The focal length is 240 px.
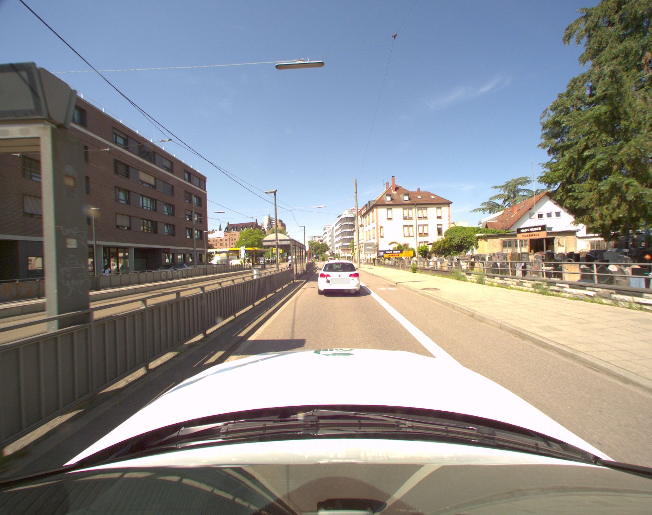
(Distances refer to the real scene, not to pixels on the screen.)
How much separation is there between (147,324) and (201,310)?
1.32 meters

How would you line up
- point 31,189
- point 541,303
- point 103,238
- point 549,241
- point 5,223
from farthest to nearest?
point 549,241
point 103,238
point 31,189
point 5,223
point 541,303

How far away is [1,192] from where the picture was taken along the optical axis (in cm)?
1724

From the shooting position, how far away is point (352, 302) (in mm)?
8379

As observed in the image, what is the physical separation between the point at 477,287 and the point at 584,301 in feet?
11.8

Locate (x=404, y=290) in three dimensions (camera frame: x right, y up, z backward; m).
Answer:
(3.34, -1.54, -11.01)

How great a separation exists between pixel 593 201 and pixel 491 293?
175 inches

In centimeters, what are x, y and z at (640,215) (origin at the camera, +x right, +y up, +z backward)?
(974, 126, -767)

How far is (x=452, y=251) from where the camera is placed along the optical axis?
33.7 metres

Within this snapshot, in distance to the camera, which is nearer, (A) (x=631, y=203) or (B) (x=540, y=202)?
(A) (x=631, y=203)

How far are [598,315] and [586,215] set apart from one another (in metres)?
5.22

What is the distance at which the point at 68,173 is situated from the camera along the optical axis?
2.35 metres

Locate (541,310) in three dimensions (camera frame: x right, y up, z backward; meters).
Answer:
(5.10, -1.30, -5.89)

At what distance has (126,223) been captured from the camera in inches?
1097

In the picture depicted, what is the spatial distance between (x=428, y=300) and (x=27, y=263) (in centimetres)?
2839

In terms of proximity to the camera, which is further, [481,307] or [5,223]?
[5,223]

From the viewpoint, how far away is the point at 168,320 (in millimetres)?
3651

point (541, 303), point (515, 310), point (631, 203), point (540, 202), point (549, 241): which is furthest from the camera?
point (549, 241)

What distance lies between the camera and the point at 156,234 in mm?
32400

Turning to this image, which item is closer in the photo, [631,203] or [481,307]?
[481,307]

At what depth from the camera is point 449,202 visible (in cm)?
4819

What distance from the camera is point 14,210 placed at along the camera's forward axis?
58.9ft

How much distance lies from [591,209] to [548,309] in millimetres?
6444
